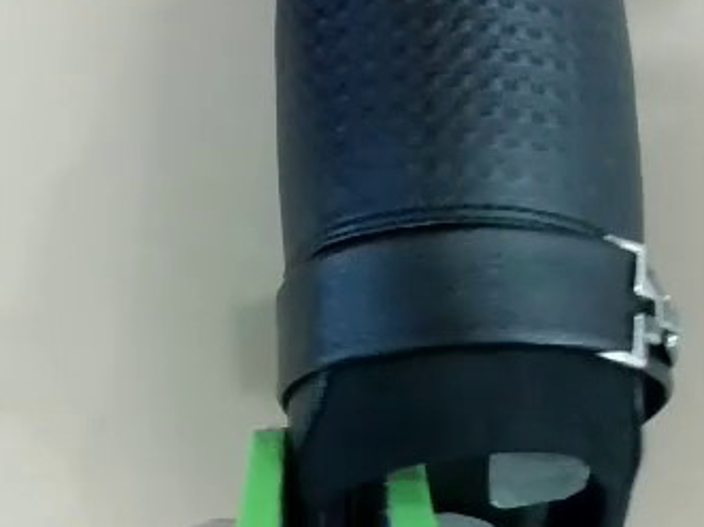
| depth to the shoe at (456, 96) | 12.9 cm |
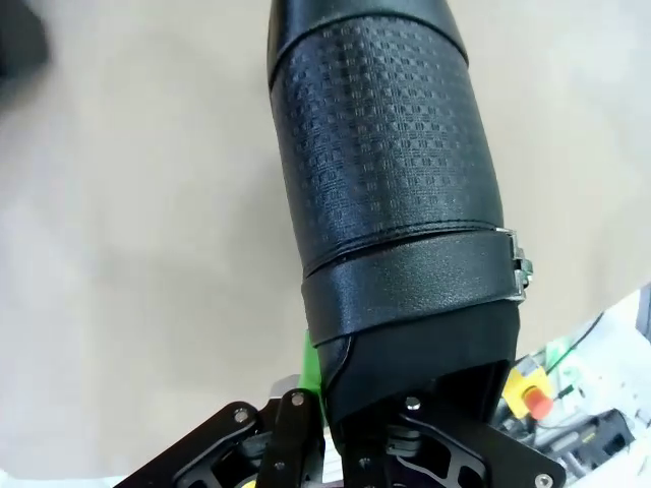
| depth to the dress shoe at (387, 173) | 9.9 cm |
